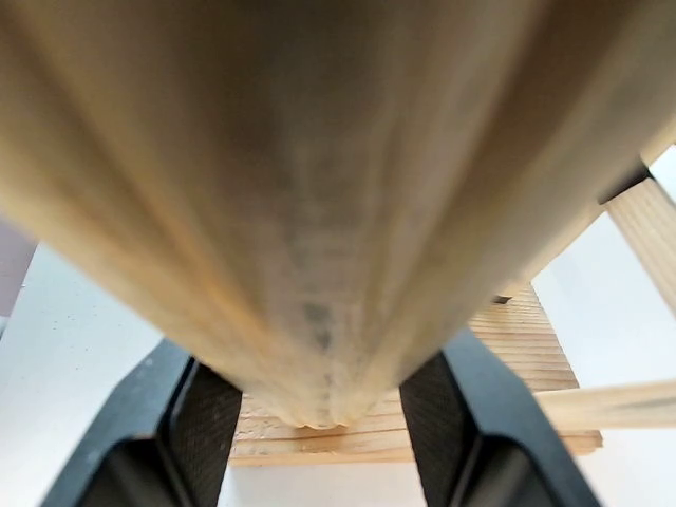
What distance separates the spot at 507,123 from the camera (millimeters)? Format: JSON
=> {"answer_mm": 44}
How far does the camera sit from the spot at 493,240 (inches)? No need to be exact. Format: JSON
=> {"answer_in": 2}
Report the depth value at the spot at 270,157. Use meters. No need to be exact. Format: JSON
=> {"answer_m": 0.04}
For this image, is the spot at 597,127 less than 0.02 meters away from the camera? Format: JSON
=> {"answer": false}
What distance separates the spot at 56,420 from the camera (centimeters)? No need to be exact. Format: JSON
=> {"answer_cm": 17}
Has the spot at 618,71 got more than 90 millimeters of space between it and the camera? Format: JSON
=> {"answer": false}
